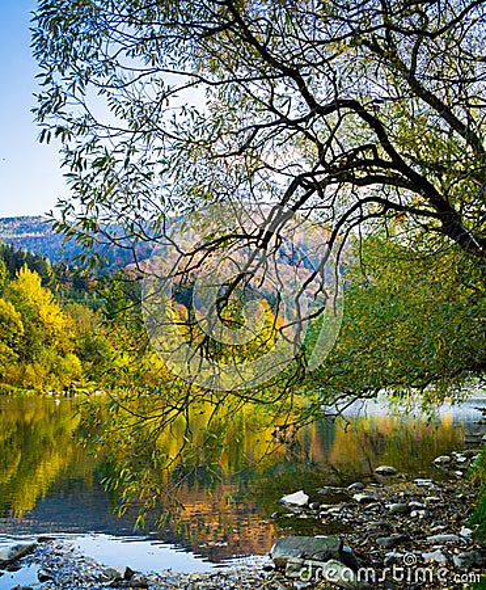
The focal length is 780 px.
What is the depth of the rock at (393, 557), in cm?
687.9
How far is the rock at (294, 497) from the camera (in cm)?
986.7
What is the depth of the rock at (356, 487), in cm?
1070.7
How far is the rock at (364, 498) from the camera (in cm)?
992.2
